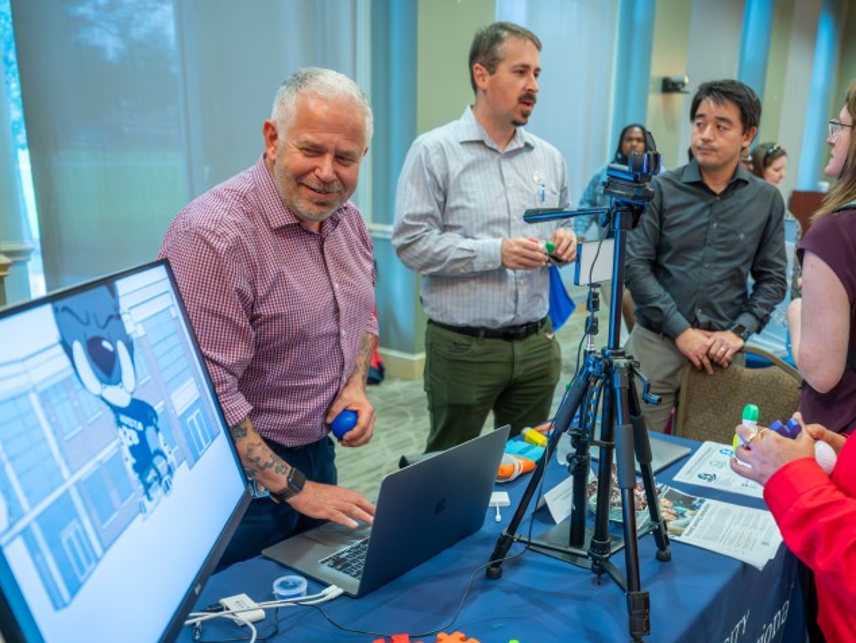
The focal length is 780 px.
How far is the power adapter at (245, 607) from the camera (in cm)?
112.6
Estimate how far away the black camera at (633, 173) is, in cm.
113.2
